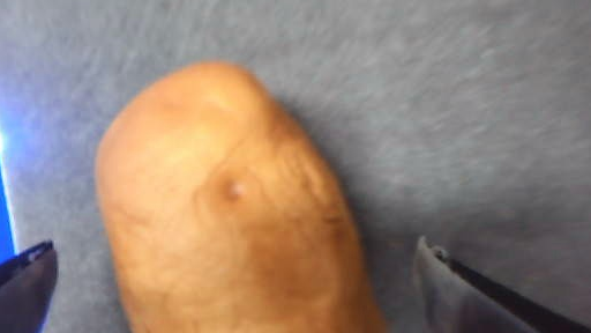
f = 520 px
The potato lies roughly 2.9 centimeters from the fingertips.
